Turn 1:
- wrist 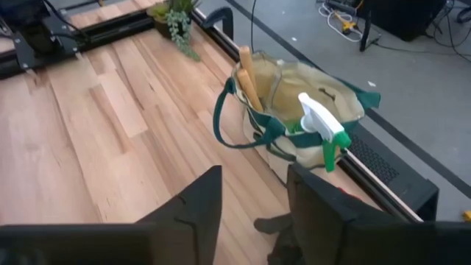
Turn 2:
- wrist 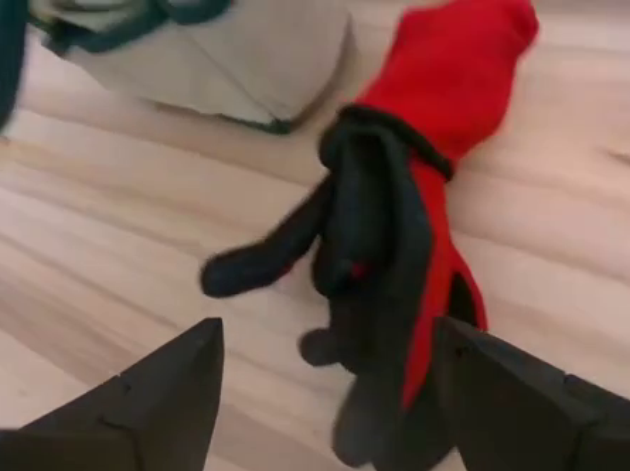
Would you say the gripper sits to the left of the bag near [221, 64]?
No.
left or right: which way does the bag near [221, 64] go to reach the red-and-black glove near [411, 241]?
Right.
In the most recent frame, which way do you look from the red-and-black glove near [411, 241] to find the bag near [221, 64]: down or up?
Up.
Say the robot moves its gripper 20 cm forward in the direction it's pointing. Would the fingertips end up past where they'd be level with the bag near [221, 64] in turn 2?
Yes.
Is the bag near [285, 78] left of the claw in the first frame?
No.
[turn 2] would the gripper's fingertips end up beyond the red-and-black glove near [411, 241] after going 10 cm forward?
Yes.
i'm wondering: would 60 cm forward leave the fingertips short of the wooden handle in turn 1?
No.
